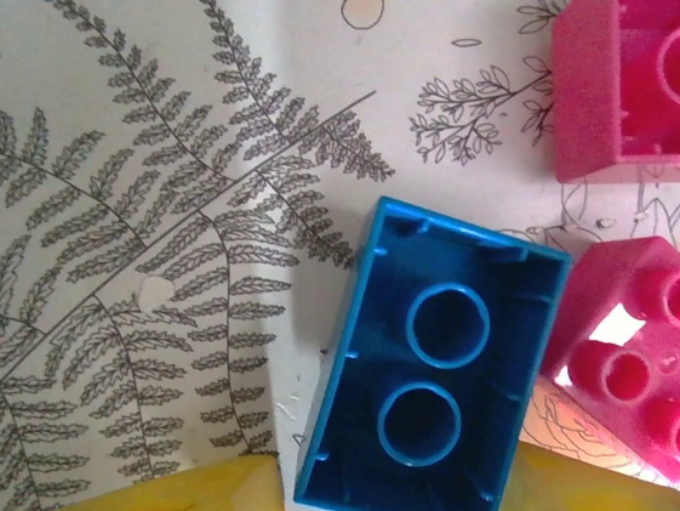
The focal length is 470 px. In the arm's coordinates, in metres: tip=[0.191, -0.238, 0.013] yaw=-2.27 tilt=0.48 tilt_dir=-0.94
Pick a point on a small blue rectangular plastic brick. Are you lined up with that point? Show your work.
Small blue rectangular plastic brick: at (430, 413)
Going straight down, the gripper lands at: (376, 465)
Offset right in the picture ≈ 0.007 m
Offset up in the picture ≈ 0.013 m
Picture right, in the arm's axes = (cos(yaw), sin(yaw)) = (cos(-2.27), sin(-2.27)) = (-0.644, -0.765)
Picture up, in the arm's axes = (-sin(yaw), cos(yaw)) = (0.765, -0.644)
Move = offset right × picture right + offset up × picture up = 0.007 × (-0.644, -0.765) + 0.013 × (0.765, -0.644) = (0.005, -0.014) m
Target = tip + move = (0.191, -0.238) + (0.005, -0.014) = (0.196, -0.252) m
Distance to move = √(0.005² + (-0.014)²) = 0.015 m
Lined up (within 0.02 m)? 0.015 < 0.02, so yes
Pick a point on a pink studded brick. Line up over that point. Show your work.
Pink studded brick: at (655, 370)
Going straight down, the gripper lands at: (376, 465)
Offset right in the picture ≈ 0.046 m
Offset up in the picture ≈ 0.019 m
Picture right, in the arm's axes = (cos(yaw), sin(yaw)) = (cos(-2.27), sin(-2.27)) = (-0.644, -0.765)
Picture up, in the arm's axes = (-sin(yaw), cos(yaw)) = (0.765, -0.644)
Move = offset right × picture right + offset up × picture up = 0.046 × (-0.644, -0.765) + 0.019 × (0.765, -0.644) = (-0.015, -0.047) m
Target = tip + move = (0.191, -0.238) + (-0.015, -0.047) = (0.176, -0.285) m
Distance to move = √((-0.015)² + (-0.047)²) = 0.049 m
Already lined up (within 0.02 m)? 0.049 ≥ 0.02, so no
